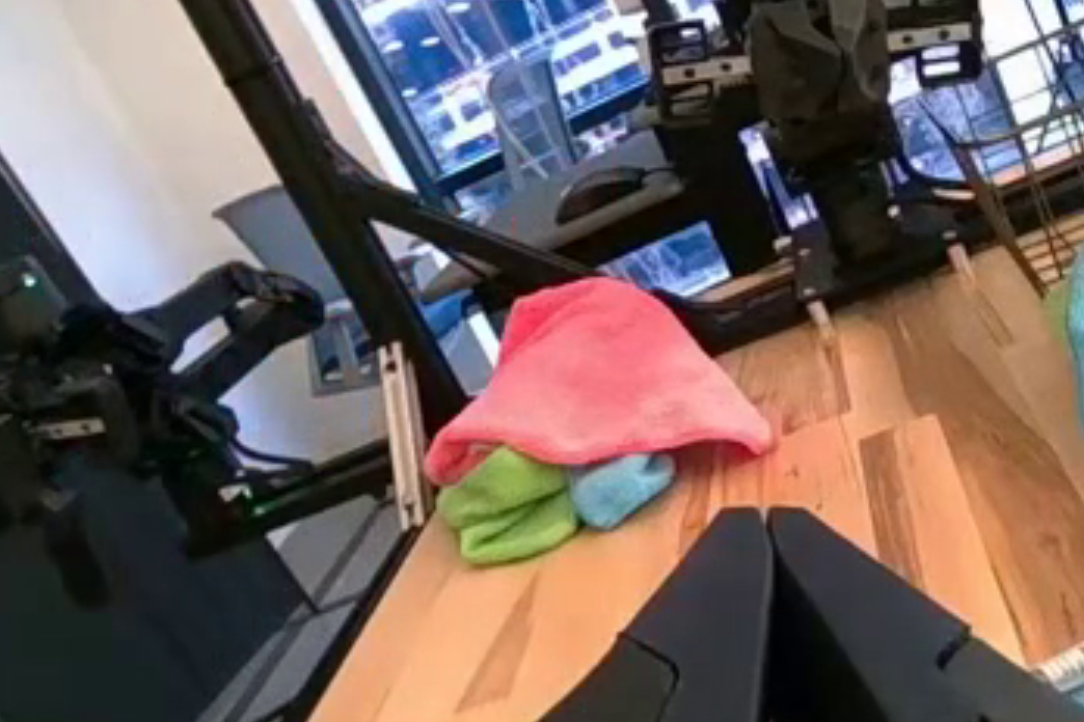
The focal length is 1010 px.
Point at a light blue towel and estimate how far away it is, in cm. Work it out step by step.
Location: (621, 483)
Edges: (578, 503), (671, 479)
Size in pixels = √((671 − 578)² + (503 − 479)²) = 96 px
Physical size ≈ 5.6 cm
Distance from the camera = focal length × physical size / size in pixels = 1010 × 5.6 / 96 = 58.9 cm
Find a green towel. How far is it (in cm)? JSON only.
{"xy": [512, 511], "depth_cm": 62.2}
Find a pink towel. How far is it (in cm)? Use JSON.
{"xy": [608, 390], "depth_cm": 63.0}
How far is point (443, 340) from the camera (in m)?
0.838
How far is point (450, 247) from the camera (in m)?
0.762
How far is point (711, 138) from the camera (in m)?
1.161
